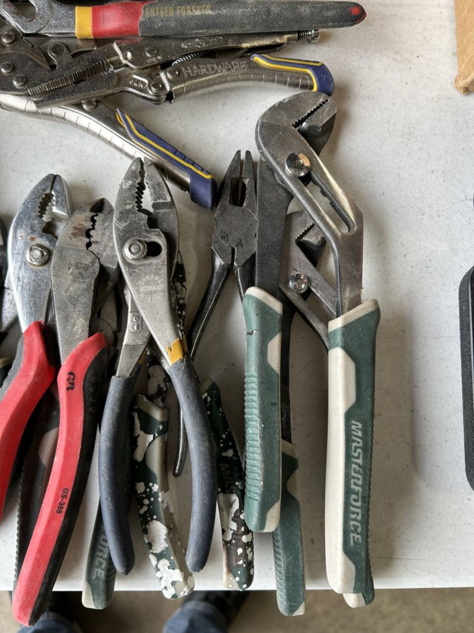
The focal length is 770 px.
The green and white rubber grip @ 350,446 width? Tell me briefly.
0.021 metres, roughly.
Quick one: the green and white rubber grip @ 350,446 or the adjustable jaw pliers @ 343,340, which is bigger? Tell me briefly.
In real life, the adjustable jaw pliers.
Give me the longest visible dimension of the black handled pliers @ 158,313. Tell me briefly.
It's about 0.209 metres long.
How long is the red handled pliers @ 76,395 physically? Tell me briefly.
Around 0.216 metres long.
